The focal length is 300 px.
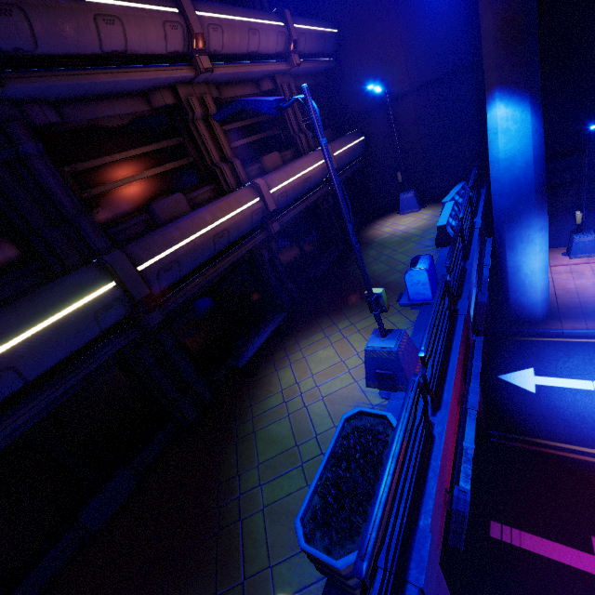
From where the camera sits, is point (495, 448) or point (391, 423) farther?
point (495, 448)

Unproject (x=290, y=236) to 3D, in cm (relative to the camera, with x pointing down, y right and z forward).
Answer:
(-254, -29, 1242)

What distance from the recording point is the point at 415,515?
4062 mm

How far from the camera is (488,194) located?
15.5 meters

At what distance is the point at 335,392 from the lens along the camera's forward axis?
23.0 ft

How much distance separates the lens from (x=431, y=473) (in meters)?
4.44

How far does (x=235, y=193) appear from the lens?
8656mm

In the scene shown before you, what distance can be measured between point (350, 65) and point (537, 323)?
14.4 m

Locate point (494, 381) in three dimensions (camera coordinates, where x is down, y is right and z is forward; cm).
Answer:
(303, 708, 1072)

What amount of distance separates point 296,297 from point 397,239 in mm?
5572

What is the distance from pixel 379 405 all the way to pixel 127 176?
26.2 ft

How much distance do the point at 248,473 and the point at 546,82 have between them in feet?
61.3

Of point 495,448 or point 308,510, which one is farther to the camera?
point 495,448

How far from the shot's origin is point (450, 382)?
18.5ft

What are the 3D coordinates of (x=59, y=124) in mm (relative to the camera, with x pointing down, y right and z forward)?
(-3579, -4922, 6141)

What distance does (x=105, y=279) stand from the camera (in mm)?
5691

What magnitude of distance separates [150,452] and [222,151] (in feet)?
28.3

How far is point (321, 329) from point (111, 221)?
251 inches

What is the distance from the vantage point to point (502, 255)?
11289 millimetres

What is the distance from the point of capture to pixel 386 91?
1367cm

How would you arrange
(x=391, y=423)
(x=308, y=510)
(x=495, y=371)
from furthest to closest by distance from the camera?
(x=495, y=371) → (x=391, y=423) → (x=308, y=510)

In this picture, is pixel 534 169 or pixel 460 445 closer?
pixel 460 445

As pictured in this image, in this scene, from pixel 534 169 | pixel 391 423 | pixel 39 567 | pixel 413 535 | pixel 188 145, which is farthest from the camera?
pixel 534 169
